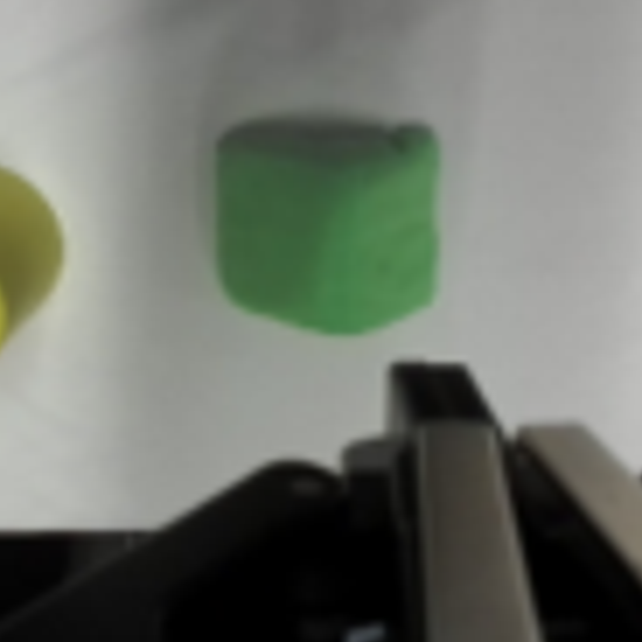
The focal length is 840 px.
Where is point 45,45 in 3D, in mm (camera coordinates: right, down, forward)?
(-116, -117, 346)

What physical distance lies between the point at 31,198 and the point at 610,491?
31.2cm

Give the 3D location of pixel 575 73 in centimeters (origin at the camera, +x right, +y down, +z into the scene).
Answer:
(11.3, -11.1, 38.1)

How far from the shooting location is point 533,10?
1.208 ft

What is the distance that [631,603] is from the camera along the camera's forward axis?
90 mm

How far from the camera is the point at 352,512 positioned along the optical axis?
113 mm

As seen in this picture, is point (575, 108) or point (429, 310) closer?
point (575, 108)

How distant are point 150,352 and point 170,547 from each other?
1.032 feet

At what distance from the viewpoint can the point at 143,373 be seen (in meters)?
0.41

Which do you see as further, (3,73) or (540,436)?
(3,73)

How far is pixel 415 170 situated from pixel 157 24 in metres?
0.13

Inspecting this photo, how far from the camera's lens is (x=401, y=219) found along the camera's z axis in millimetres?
366

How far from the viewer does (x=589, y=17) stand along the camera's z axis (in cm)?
37.2

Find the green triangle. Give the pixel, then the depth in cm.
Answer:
(324, 219), 35.1 cm

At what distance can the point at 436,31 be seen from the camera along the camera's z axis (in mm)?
366

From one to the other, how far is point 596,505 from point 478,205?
30.9cm

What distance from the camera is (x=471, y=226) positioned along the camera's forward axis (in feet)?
1.32

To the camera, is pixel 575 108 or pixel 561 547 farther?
pixel 575 108
